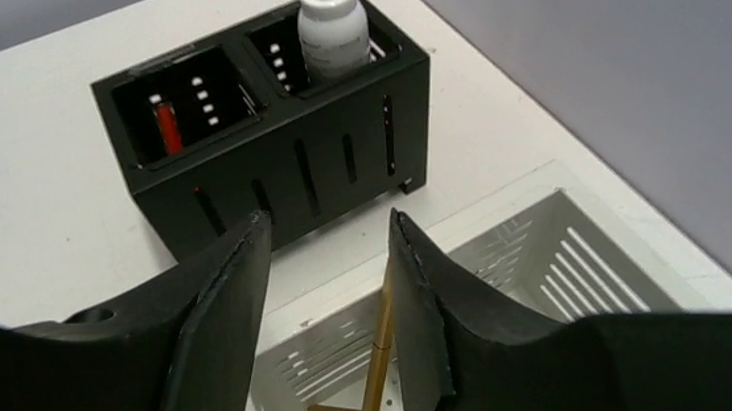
[request] From the camera's view, which side of the red tube should I push, right or left, to slide it toward the small white bottle @ <330, 20>?
[reply] left
[request] If you were moving the red tube instead, would you move it right or left, as the camera sees it, to put it dead centre?
[reply] right
[request] Sweeping a ruler's edge top-to-bottom across the picture, which object does it meet first, the small white bottle @ <330, 20> or the red tube?
[reply] the small white bottle
